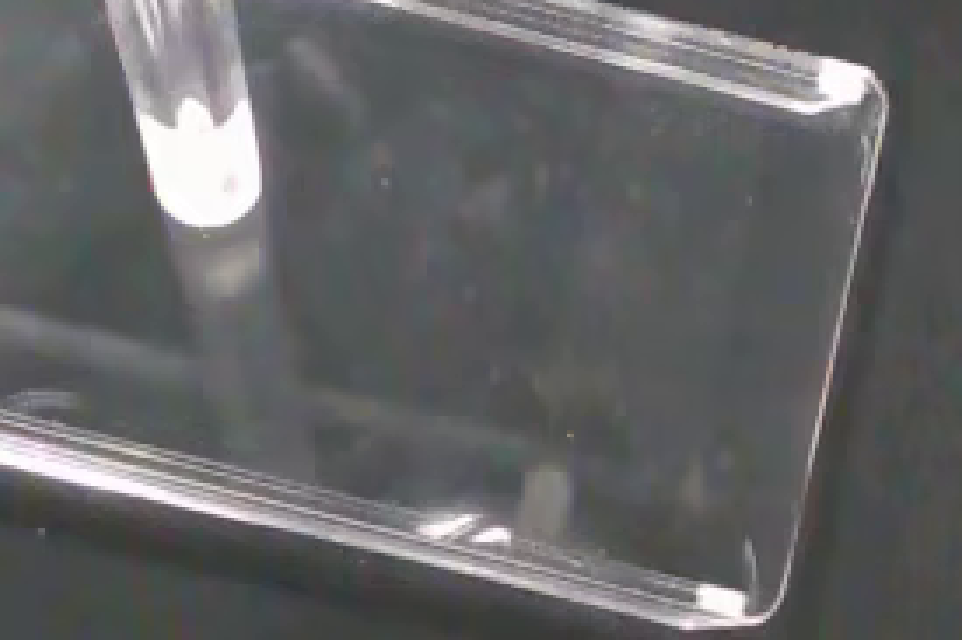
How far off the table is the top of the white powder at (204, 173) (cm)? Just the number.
3.1

